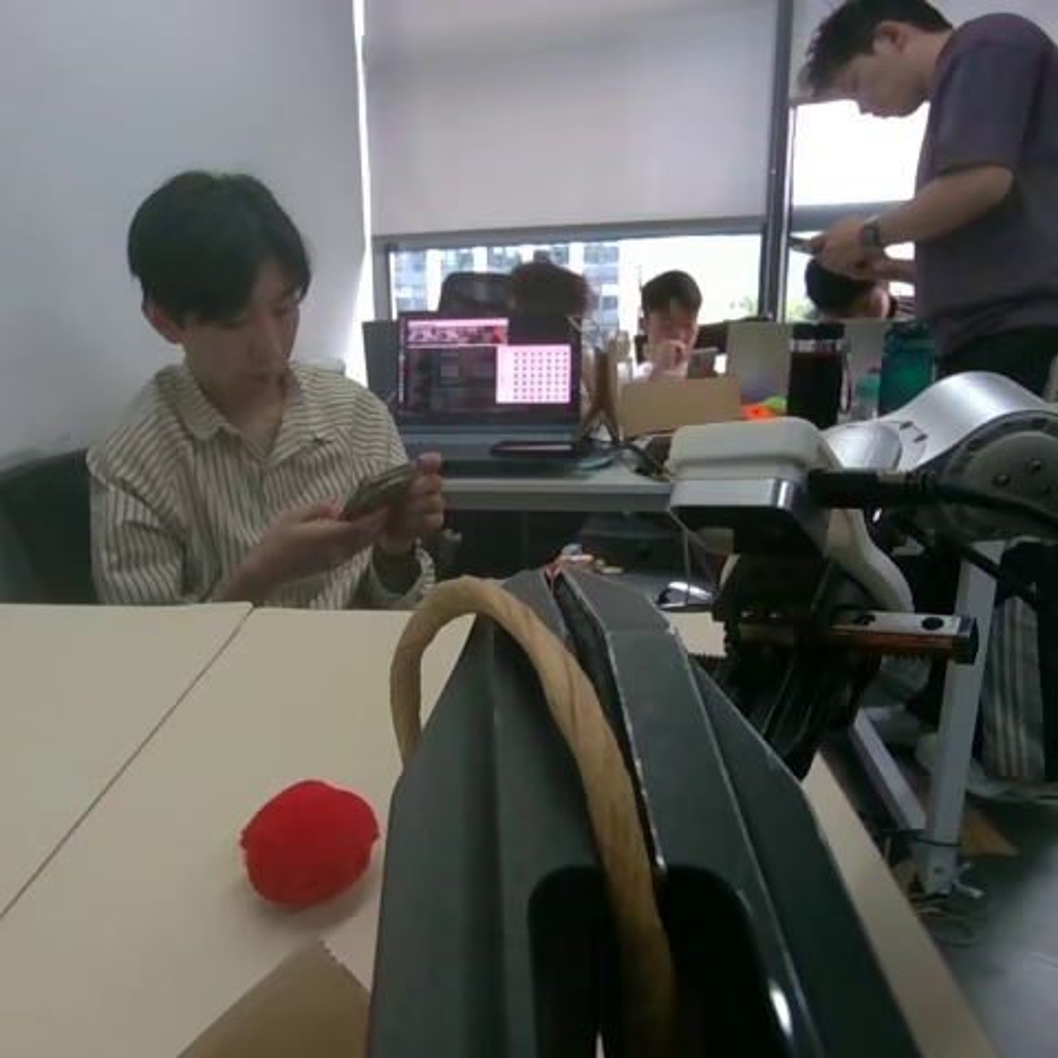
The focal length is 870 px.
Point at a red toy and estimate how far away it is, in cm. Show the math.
Position in the image: (309, 838)
Edges: (259, 894), (357, 796)
Apparent size = √((357 - 259)² + (894 - 796)²) = 139 px
Real size ≈ 6.5 cm
Distance = focal length · real size / apparent size = 870 · 6.5 / 139 = 40.7 cm
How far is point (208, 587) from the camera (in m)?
0.999
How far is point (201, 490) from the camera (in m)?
0.987
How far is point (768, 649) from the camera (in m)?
0.296
